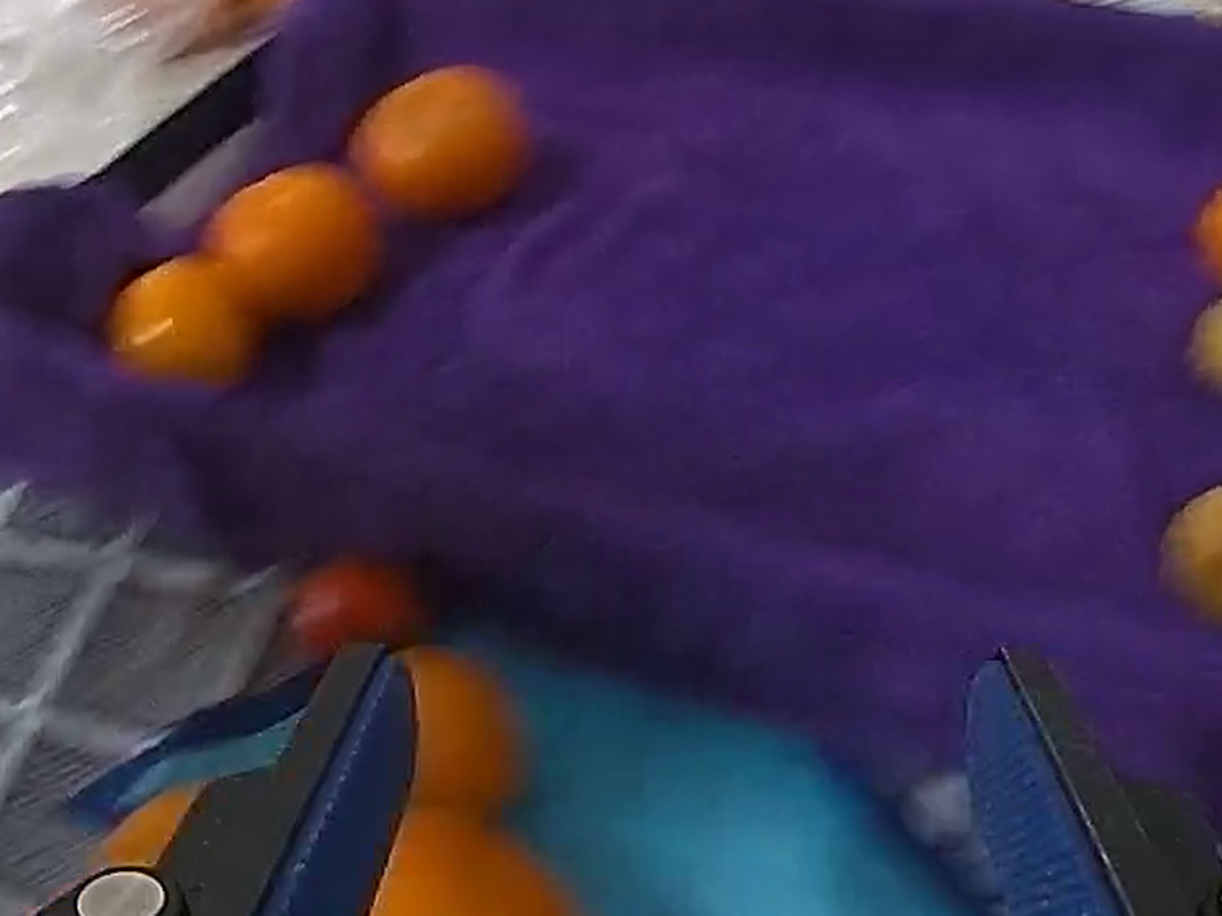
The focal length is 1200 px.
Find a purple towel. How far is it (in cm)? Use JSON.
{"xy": [802, 397], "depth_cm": 23.8}
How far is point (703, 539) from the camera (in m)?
0.173
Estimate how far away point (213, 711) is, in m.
0.196
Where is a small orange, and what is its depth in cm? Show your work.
Location: (297, 241)
Opposite edges: (232, 282), (371, 205)
Size in pixels = √((371 - 232)² + (282 - 205)²) = 159 px
Actual size ≈ 3.7 cm
Distance = focal length × actual size / size in pixels = 1200 × 3.7 / 159 = 27.9 cm
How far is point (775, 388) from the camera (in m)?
0.241
